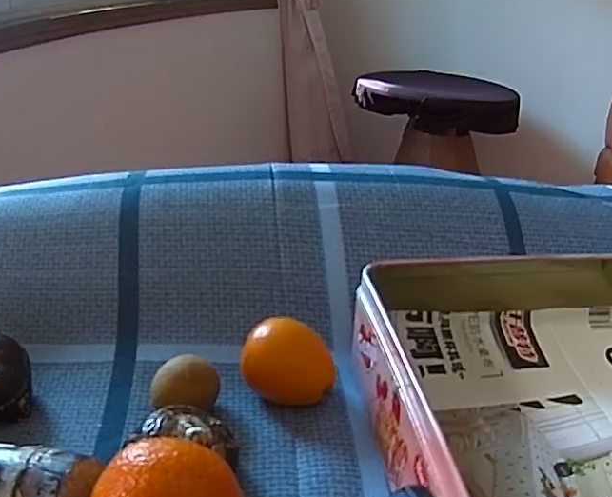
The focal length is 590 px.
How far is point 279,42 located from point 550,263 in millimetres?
2182

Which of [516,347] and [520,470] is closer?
[520,470]

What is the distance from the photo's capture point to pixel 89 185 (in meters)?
0.313

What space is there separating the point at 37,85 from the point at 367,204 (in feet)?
3.862

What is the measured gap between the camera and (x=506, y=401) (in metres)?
0.247

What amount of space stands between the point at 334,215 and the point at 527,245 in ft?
0.366

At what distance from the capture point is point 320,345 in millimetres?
241

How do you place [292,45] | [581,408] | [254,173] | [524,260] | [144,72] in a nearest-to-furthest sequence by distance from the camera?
1. [581,408]
2. [524,260]
3. [254,173]
4. [144,72]
5. [292,45]

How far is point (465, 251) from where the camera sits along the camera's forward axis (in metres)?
0.308

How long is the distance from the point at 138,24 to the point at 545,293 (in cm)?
151.3

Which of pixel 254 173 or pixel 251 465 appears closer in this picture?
pixel 251 465

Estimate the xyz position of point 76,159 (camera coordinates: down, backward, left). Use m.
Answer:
(-0.237, -1.387, 0.569)

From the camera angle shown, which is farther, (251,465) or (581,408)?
(581,408)

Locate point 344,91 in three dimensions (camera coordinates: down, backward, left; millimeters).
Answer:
(-702, -2579, -197)

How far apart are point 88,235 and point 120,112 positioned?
1332 mm

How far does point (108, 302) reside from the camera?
276 millimetres

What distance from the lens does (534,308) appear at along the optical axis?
0.962 ft

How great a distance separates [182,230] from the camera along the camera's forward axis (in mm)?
296

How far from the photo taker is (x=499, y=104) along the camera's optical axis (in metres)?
1.867

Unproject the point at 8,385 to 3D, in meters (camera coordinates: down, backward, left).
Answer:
(0.057, -0.215, 0.123)

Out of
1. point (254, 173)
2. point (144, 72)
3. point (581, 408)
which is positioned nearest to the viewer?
point (581, 408)

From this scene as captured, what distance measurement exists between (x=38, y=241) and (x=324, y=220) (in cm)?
15.2

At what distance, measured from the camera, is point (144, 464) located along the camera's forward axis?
0.152m
